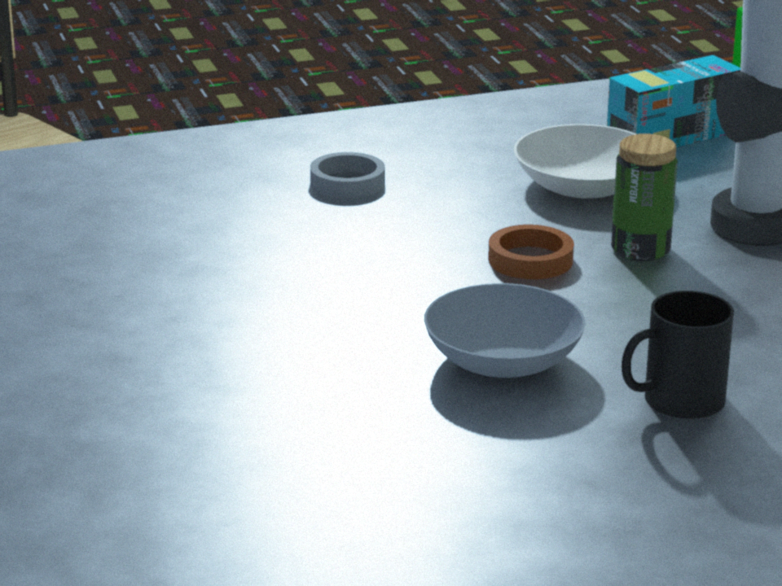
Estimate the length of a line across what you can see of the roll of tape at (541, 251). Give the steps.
Real size ~ 9.9 cm
Edges: (488, 251), (573, 251)
Size in pixels = 573 - 488 = 85 px
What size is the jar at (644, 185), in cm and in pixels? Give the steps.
Real size ~ 15.0 cm
Edges: (640, 261), (648, 134)
Size in pixels = sqrt((648 - 640)**2 + (261 - 134)**2) = 127 px
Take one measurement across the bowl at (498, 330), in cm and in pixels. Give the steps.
Real size ~ 16.8 cm
Edges: (427, 330), (583, 330)
Size in pixels = 583 - 427 = 156 px
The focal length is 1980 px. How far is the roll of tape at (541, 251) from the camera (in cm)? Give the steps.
Distance = focal length * real size / size in pixels = 1980 * 9.9 / 85 = 230.6 cm
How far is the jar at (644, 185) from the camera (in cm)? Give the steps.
Distance = focal length * real size / size in pixels = 1980 * 15.0 / 127 = 233.9 cm
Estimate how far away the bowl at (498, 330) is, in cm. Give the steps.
Distance = focal length * real size / size in pixels = 1980 * 16.8 / 156 = 213.2 cm
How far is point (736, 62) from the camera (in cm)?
424.8
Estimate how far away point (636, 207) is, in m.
2.322
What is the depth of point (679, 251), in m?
2.381
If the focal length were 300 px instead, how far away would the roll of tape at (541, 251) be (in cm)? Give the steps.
Distance = focal length * real size / size in pixels = 300 * 9.9 / 85 = 34.9 cm
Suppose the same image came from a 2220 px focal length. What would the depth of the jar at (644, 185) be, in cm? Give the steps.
Distance = focal length * real size / size in pixels = 2220 * 15.0 / 127 = 262.2 cm
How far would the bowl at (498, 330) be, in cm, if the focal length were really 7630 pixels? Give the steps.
Distance = focal length * real size / size in pixels = 7630 * 16.8 / 156 = 821.7 cm
